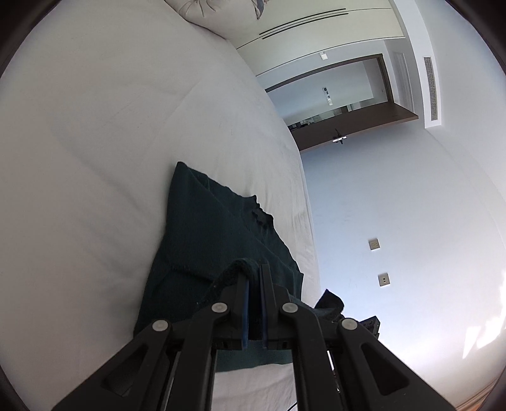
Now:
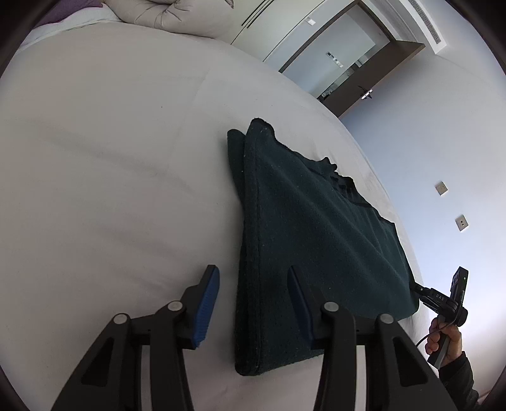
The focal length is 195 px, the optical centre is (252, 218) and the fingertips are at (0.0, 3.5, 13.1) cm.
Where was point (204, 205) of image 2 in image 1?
[142, 218]
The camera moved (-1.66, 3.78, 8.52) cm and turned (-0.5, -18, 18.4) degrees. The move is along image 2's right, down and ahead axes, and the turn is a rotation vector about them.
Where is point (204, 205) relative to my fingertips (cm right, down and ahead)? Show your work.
Same point in image 1: (142, 218)
Lens distortion: too large to triangulate
Depth ≈ 14.6 cm
Right of the camera = (x - centre x) · depth / focal length = (204 - 252) · 14.6 / 195 = -3.6 cm
Down from the camera = (y - centre y) · depth / focal length = (205 - 218) · 14.6 / 195 = -1.0 cm
Offset = (right, down, depth) - fingertips = (-3.6, -1.0, 14.6) - (0.0, 3.5, 13.1) = (-3.6, -4.5, 1.5) cm
Would closing now pinch that exact spot? no
